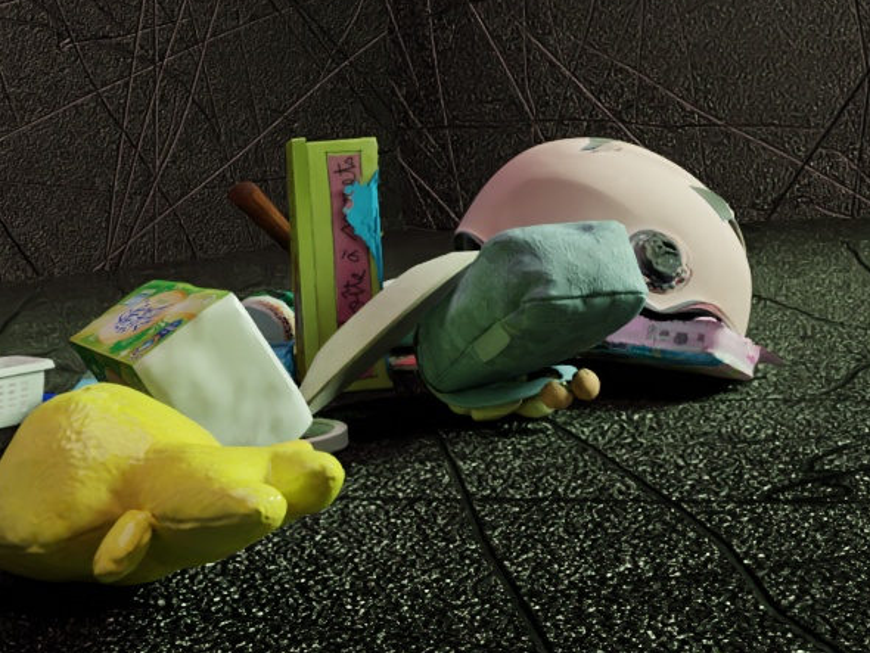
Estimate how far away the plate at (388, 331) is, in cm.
101.6
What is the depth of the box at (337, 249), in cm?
119.1
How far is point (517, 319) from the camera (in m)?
0.890
